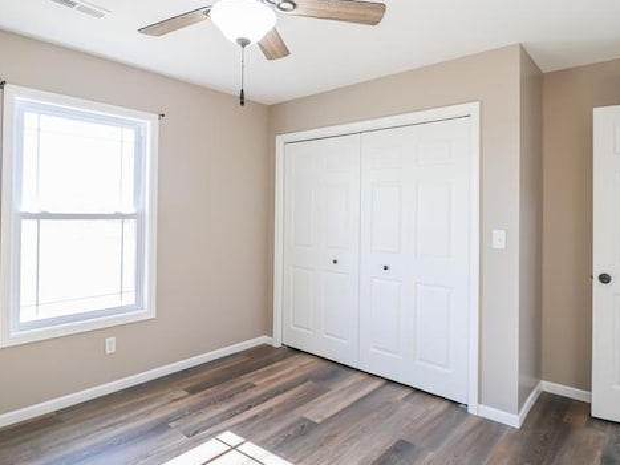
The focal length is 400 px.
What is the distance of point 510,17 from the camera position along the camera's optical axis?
2.28m

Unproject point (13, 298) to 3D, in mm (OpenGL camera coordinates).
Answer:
(-1900, -419, -2518)

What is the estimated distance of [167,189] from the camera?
329 cm

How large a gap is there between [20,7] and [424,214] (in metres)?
2.90

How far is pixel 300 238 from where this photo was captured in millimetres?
3988

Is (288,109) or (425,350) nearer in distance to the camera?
(425,350)

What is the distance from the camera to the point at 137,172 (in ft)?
10.3

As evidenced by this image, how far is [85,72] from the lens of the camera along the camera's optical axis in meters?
2.76

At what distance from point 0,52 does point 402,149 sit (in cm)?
283

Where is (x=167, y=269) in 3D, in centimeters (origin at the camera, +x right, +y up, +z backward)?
(-120, -30, -333)

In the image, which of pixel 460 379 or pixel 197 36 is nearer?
pixel 197 36

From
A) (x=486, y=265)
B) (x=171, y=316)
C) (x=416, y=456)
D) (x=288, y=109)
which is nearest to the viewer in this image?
(x=416, y=456)

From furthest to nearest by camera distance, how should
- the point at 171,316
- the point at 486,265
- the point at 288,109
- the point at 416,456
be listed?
1. the point at 288,109
2. the point at 171,316
3. the point at 486,265
4. the point at 416,456

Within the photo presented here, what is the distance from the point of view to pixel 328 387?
322 cm

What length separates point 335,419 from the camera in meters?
2.72

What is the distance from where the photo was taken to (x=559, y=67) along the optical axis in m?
3.05

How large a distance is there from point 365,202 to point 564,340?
1.86 meters

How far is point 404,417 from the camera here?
2.76 m

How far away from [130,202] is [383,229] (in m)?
2.05

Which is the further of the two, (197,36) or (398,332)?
(398,332)

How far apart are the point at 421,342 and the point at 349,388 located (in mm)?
669

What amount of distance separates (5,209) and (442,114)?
3.03 meters

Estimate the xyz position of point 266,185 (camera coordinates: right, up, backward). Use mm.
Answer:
(-464, 500, -4177)
